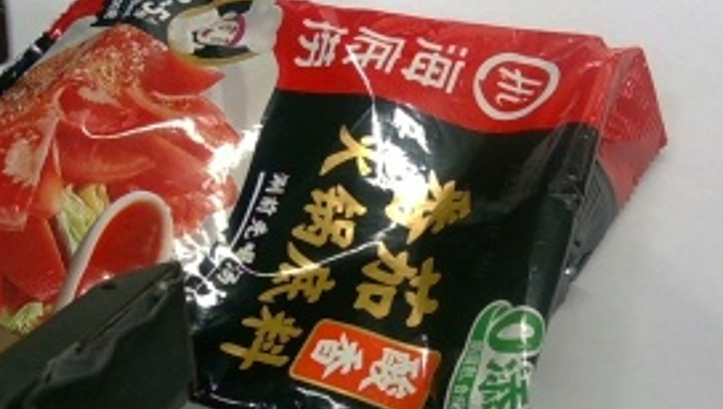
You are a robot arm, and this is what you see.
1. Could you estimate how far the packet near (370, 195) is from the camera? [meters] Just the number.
0.162
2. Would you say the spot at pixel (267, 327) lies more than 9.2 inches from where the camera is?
nope
